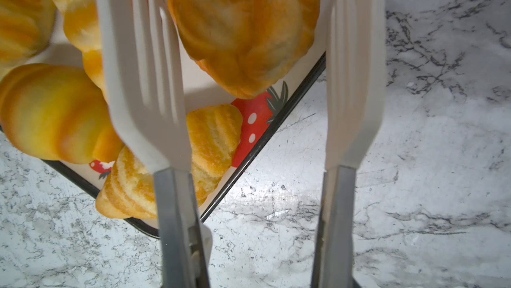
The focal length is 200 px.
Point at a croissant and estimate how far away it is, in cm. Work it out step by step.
Pixel: (51, 113)
Edge pixels: (53, 160), (62, 66)
Size in the image = sqrt((62 - 53)^2 + (160 - 66)^2) = 94 px
Physical size ≈ 6.4 cm
Depth = focal length * physical size / size in the image = 200 * 6.4 / 94 = 13.6 cm
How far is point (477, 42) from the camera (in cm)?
13.5
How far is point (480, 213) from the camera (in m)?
0.169
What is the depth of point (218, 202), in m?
0.173
